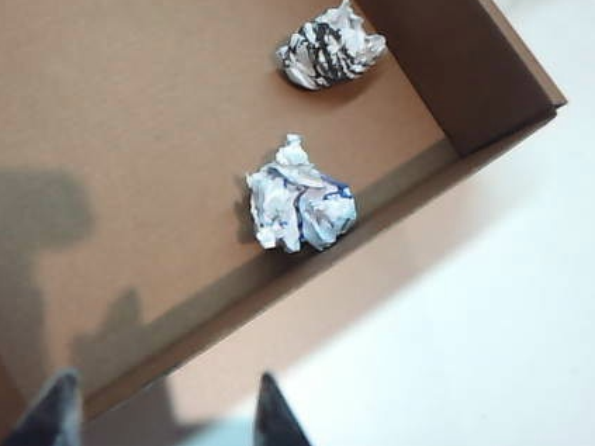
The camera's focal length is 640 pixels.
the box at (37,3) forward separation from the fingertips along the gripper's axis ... 7.5 inches
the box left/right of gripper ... left
